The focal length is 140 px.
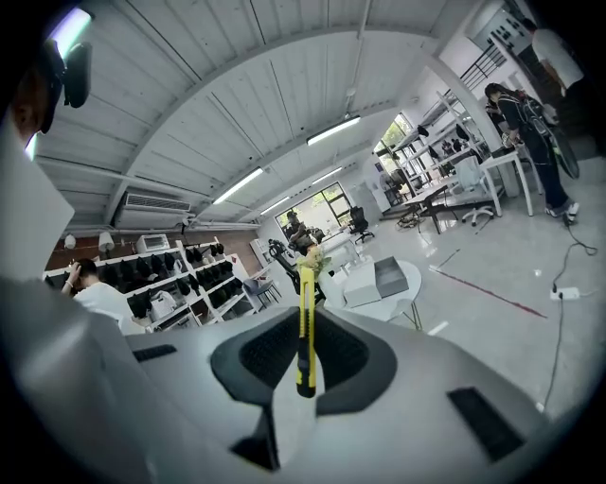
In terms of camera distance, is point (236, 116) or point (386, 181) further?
point (386, 181)

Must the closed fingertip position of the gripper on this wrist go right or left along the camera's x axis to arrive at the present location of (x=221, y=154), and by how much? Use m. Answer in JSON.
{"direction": "left", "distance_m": 1.431}

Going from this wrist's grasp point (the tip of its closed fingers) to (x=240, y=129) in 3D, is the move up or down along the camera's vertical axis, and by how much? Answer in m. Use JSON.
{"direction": "up", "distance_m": 1.669}

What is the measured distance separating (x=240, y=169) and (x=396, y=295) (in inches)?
126.52

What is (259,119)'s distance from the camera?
5.690 feet

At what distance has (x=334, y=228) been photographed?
4884mm

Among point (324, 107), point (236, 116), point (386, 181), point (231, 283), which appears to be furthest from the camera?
point (386, 181)

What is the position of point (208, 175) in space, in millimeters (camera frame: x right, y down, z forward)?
(-1841, -1146, 2222)

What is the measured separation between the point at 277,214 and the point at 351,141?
339.4cm

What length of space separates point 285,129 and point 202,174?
171.0cm

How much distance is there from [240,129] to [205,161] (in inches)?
30.49

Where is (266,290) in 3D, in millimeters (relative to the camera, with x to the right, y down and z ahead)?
(-914, 1210, 2993)

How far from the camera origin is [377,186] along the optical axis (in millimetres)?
4774

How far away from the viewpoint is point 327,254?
1.62m

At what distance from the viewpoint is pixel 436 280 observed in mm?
1158

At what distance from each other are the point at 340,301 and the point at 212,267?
2666mm

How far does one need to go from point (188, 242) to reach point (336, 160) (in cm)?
472.1

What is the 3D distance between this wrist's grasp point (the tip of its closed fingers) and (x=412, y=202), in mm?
2723

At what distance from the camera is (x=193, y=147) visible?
4.947 feet

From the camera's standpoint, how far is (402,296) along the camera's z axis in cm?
46.1

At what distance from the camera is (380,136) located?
371.5cm

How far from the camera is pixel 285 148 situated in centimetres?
262.4

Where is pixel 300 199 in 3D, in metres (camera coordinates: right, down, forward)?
(-0.244, -1.309, 4.957)

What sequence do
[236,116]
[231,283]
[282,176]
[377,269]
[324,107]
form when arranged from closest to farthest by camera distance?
[377,269] → [236,116] → [324,107] → [231,283] → [282,176]

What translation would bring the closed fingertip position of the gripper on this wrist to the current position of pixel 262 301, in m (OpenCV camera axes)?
(-1.095, 1.540, 3.135)

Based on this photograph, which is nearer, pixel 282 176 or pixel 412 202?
pixel 412 202

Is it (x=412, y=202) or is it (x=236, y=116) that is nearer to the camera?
(x=236, y=116)
